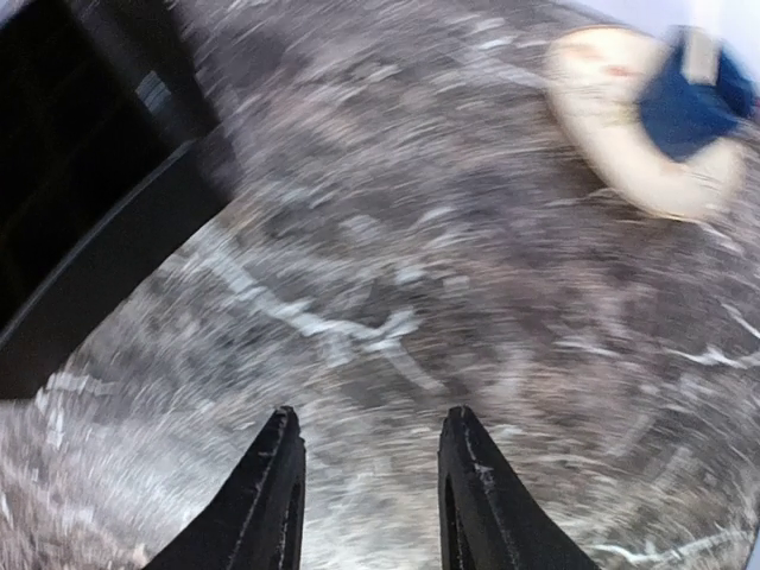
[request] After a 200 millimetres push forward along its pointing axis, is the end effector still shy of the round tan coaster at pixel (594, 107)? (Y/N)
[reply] Y
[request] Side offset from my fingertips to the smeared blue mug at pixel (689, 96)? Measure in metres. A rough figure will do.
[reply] Maybe 0.22 metres to the right.
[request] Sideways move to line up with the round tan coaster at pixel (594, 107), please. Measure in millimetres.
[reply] Probably 178 millimetres to the right.
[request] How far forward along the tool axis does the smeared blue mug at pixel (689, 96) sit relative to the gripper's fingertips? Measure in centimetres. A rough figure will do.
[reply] 20 centimetres or so.
